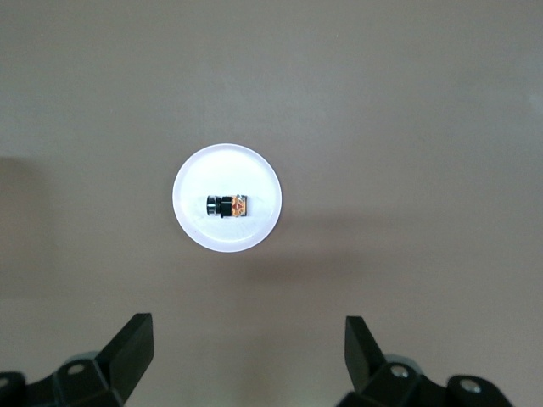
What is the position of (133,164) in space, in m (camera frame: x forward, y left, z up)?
(0.571, 0.244, 0.070)

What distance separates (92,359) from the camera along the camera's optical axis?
0.368 ft

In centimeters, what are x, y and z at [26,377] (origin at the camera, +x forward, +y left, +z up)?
(62.2, 47.1, -33.0)

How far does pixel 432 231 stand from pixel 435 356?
0.238m

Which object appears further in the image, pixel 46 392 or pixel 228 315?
pixel 228 315

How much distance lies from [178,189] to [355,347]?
19.15 inches

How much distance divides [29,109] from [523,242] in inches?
35.32

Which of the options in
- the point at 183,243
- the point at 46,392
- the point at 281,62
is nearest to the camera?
the point at 46,392

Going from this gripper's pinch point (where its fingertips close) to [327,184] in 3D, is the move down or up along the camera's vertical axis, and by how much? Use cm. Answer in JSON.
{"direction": "up", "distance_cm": 9.5}

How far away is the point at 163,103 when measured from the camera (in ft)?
1.827

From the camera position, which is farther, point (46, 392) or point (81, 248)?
point (81, 248)

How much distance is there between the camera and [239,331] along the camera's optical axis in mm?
605

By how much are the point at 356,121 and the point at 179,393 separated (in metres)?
0.599

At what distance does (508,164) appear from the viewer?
1.840 ft

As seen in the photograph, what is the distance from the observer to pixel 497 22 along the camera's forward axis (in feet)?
1.745

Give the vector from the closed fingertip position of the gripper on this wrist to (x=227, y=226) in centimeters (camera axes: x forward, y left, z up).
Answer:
(41.4, 6.9, 2.1)

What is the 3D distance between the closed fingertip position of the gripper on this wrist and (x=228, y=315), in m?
0.467

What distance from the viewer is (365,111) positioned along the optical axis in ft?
1.815

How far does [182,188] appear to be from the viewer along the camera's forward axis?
567mm

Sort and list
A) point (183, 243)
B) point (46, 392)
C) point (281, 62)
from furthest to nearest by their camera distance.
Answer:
point (183, 243), point (281, 62), point (46, 392)

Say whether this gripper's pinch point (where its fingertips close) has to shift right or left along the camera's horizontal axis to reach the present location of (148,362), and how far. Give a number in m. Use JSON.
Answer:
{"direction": "left", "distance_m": 0.045}

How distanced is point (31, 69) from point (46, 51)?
0.041m

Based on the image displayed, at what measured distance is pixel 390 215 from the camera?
57.5 centimetres

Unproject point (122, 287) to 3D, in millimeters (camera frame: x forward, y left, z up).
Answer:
(599, 277, -151)

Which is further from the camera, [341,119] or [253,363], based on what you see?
[253,363]

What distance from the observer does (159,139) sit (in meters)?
0.565

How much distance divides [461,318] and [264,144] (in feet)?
1.563
